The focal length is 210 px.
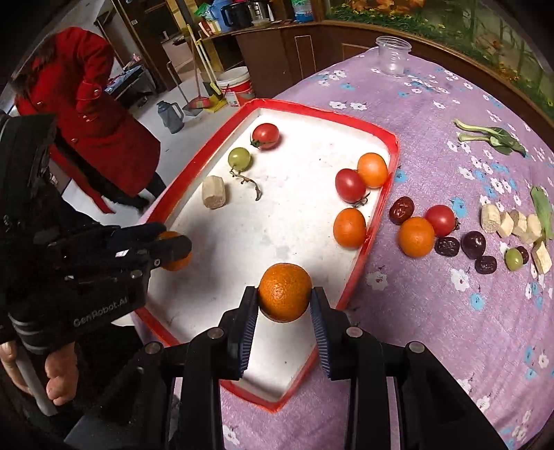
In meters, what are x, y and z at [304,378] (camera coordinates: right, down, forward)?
(0.018, 0.117, 0.149)

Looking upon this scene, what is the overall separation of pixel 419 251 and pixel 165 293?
247 mm

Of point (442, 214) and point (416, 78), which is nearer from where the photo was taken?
point (442, 214)

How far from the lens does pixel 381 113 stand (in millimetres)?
261

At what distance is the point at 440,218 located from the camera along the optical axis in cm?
15.8

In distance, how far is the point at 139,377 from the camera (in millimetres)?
48

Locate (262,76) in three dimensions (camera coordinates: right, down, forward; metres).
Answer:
(-0.154, -1.243, 1.284)

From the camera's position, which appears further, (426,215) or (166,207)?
(166,207)

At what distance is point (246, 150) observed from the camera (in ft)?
0.732

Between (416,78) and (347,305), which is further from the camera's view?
(416,78)

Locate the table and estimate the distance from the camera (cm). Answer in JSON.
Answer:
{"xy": [433, 329], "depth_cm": 14.2}

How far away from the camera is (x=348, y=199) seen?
7.53 inches

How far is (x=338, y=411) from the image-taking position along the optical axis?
0.130 m

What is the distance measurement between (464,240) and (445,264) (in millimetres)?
34

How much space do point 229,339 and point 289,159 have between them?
20.8 cm

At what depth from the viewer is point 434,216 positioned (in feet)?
0.532

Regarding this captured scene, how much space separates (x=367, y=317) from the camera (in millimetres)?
161

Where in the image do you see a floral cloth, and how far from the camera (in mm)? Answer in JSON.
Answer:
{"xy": [450, 329], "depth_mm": 137}

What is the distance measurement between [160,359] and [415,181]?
26.9 cm
